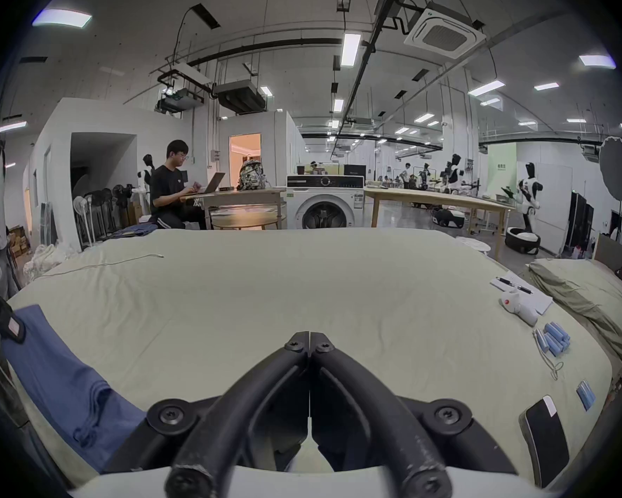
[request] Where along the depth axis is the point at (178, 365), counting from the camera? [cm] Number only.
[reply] 24.1
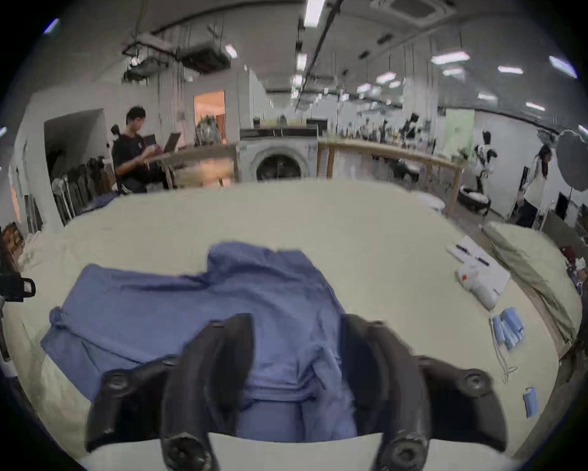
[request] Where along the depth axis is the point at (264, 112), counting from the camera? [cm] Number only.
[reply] 646.1
